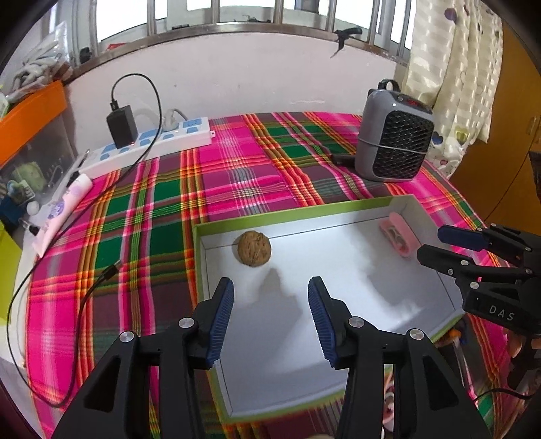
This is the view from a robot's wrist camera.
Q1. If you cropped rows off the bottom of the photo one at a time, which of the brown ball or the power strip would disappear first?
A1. The brown ball

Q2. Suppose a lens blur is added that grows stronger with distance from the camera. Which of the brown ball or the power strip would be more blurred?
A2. The power strip

